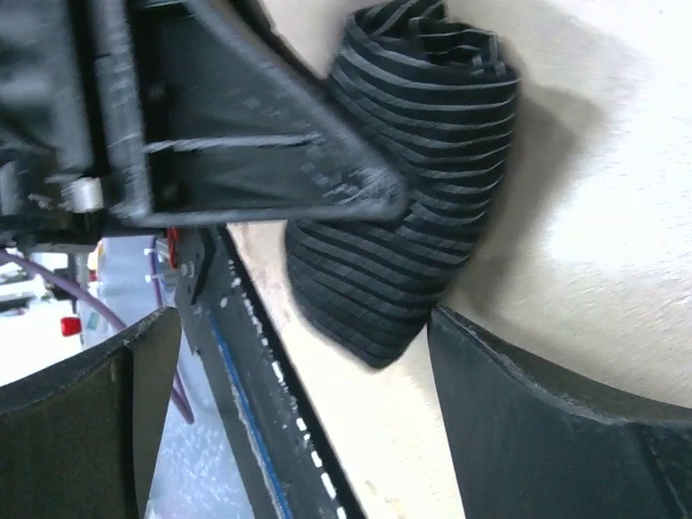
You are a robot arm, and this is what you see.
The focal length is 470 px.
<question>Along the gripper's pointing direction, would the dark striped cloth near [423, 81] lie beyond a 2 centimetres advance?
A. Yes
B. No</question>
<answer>A</answer>
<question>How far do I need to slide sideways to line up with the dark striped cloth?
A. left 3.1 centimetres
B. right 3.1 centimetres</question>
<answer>B</answer>
